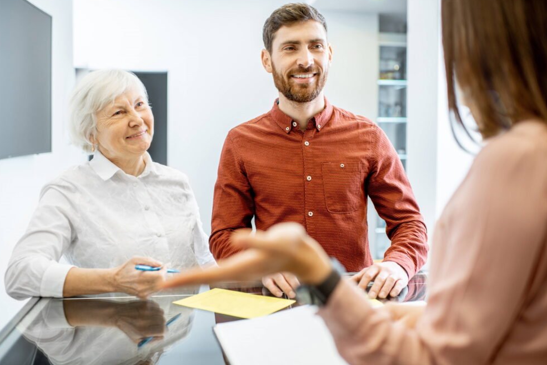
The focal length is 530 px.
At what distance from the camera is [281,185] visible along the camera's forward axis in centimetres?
191

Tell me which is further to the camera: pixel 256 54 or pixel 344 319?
pixel 256 54

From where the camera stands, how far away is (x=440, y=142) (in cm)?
353

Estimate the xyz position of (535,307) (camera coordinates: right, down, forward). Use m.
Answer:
(0.27, 0.13, 0.55)

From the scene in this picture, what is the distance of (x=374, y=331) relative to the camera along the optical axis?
587 mm

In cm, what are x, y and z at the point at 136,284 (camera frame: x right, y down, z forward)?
(-33, 25, 127)

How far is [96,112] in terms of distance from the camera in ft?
6.02

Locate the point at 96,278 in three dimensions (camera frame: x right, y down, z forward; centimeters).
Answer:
(-44, 24, 132)

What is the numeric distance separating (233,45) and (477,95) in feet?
16.7

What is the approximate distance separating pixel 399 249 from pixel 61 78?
3.49 meters

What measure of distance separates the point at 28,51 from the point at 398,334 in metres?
3.26

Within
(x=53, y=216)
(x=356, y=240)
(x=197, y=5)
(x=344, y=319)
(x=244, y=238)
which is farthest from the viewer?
(x=197, y=5)

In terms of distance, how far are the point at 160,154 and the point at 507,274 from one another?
17.2 ft

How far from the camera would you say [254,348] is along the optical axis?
921 millimetres

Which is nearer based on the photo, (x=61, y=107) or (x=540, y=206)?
(x=540, y=206)

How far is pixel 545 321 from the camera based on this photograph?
21.4 inches

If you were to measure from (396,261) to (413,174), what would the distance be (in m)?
2.57

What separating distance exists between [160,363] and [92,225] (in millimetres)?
885

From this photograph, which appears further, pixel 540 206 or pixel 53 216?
pixel 53 216

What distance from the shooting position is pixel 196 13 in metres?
5.40

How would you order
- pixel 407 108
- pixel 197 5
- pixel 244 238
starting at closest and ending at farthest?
pixel 244 238
pixel 407 108
pixel 197 5

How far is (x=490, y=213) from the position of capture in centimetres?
53

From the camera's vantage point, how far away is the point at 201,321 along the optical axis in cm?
112
